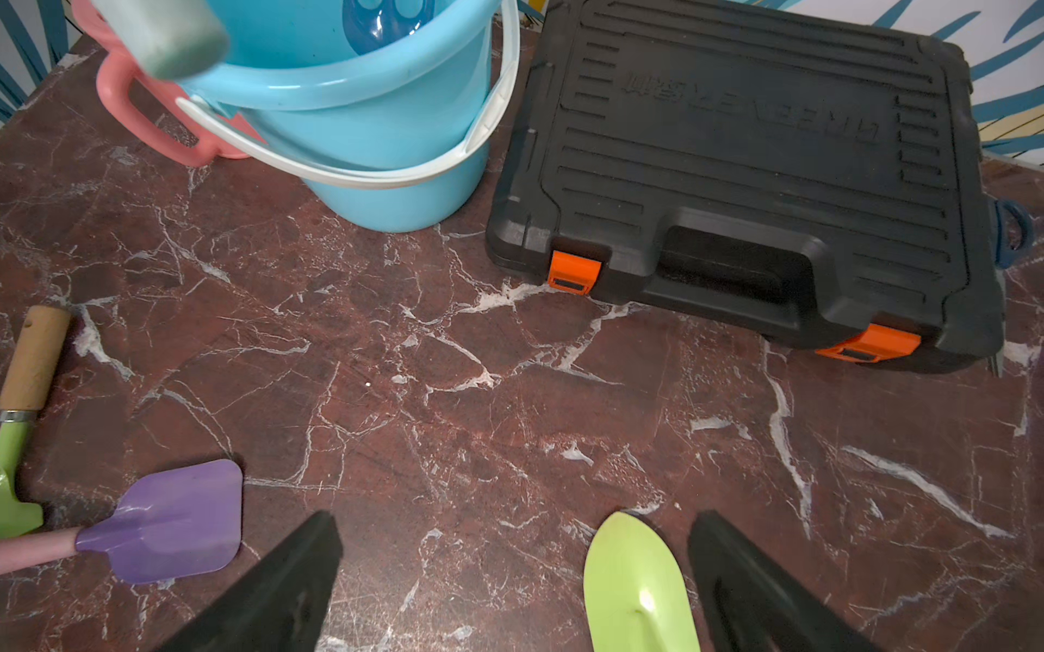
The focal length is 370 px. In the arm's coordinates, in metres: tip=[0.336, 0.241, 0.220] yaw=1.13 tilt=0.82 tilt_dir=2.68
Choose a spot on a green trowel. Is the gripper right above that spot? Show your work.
Green trowel: at (636, 599)
Going straight down, the gripper lands at: (510, 487)
Gap right in the picture ≈ 0.091 m
Gap up in the picture ≈ -0.070 m
Picture right, in the arm's axes = (cos(yaw), sin(yaw)) = (cos(1.13), sin(1.13)) = (0.427, 0.904)
Picture up, in the arm's axes = (-sin(yaw), cos(yaw)) = (-0.904, 0.427)
Move = gap right × picture right + gap up × picture up = 0.091 × (0.427, 0.904) + (-0.070) × (-0.904, 0.427) = (0.102, 0.052) m
Target = tip + move = (0.336, 0.241) + (0.102, 0.052) = (0.438, 0.293) m
Length of the move = √(0.102² + 0.052²) = 0.114 m
Lined up (within 0.02 m)? 0.114 ≥ 0.02, so no
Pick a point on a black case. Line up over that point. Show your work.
Black case: at (745, 152)
Going straight down, the gripper lands at: (510, 487)
Gap right in the picture ≈ 0.178 m
Gap up in the picture ≈ 0.227 m
Picture right, in the arm's axes = (cos(yaw), sin(yaw)) = (cos(1.13), sin(1.13)) = (0.427, 0.904)
Picture up, in the arm's axes = (-sin(yaw), cos(yaw)) = (-0.904, 0.427)
Move = gap right × picture right + gap up × picture up = 0.178 × (0.427, 0.904) + 0.227 × (-0.904, 0.427) = (-0.129, 0.258) m
Target = tip + move = (0.336, 0.241) + (-0.129, 0.258) = (0.207, 0.499) m
Length of the move = √((-0.129)² + 0.258²) = 0.288 m
Already lined up (within 0.02 m)? 0.288 ≥ 0.02, so no
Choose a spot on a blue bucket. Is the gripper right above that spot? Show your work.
Blue bucket: at (367, 123)
Going straight down, the gripper lands at: (510, 487)
Gap right in the picture ≈ -0.081 m
Gap up in the picture ≈ 0.179 m
Picture right, in the arm's axes = (cos(yaw), sin(yaw)) = (cos(1.13), sin(1.13)) = (0.427, 0.904)
Picture up, in the arm's axes = (-sin(yaw), cos(yaw)) = (-0.904, 0.427)
Move = gap right × picture right + gap up × picture up = -0.081 × (0.427, 0.904) + 0.179 × (-0.904, 0.427) = (-0.196, 0.003) m
Target = tip + move = (0.336, 0.241) + (-0.196, 0.003) = (0.140, 0.244) m
Length of the move = √((-0.196)² + 0.003²) = 0.196 m
Lined up (within 0.02 m)? 0.196 ≥ 0.02, so no
